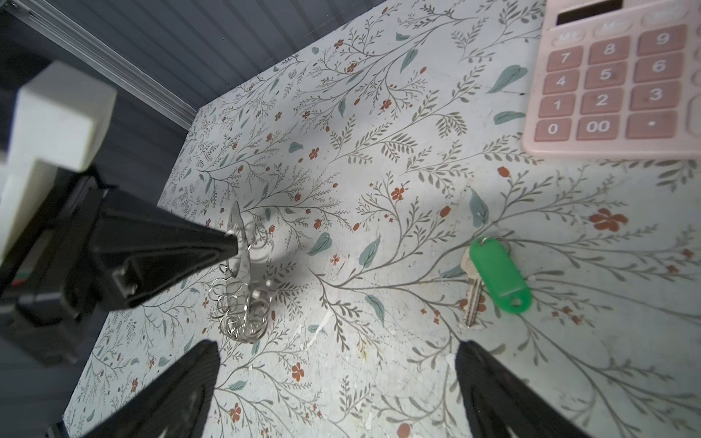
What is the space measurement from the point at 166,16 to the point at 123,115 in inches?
11.30

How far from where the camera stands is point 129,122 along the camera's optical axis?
0.64 m

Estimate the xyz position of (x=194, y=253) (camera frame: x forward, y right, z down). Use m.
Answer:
(0.180, -0.105, 0.028)

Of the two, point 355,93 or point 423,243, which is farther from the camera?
point 355,93

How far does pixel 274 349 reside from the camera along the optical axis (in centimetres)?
25.1

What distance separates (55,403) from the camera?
50.9 cm

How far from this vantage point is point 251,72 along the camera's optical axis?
1.891ft

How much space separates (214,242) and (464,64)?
0.28 m

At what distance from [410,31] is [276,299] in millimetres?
346

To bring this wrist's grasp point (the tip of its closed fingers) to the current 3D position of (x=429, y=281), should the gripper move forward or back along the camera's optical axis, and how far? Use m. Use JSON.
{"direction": "forward", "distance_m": 0.097}

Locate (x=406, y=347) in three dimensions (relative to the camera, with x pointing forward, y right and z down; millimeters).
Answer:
(184, 51, 94)

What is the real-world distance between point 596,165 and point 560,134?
1.11 inches

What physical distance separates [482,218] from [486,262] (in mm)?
36

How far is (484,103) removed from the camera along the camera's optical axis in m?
0.22

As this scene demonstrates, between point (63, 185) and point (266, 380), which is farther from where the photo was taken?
point (266, 380)

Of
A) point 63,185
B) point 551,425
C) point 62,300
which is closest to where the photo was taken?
point 551,425

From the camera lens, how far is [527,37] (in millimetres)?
218

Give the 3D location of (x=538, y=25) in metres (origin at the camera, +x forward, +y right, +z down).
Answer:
(0.215, 0.177, -0.154)

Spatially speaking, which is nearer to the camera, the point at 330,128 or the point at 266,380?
the point at 266,380

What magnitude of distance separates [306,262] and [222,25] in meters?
0.49

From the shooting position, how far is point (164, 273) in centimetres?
17.6

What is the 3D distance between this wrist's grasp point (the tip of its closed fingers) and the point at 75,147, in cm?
12.8

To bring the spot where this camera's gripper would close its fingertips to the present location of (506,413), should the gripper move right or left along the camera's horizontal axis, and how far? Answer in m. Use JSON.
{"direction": "right", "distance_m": 0.051}

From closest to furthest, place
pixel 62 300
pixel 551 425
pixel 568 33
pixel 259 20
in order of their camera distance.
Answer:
pixel 551 425 < pixel 62 300 < pixel 568 33 < pixel 259 20

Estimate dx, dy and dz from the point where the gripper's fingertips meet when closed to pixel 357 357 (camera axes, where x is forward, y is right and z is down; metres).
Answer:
(0.107, 0.017, 0.060)

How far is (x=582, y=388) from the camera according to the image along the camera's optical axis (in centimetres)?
12.9

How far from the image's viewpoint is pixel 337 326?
221 mm
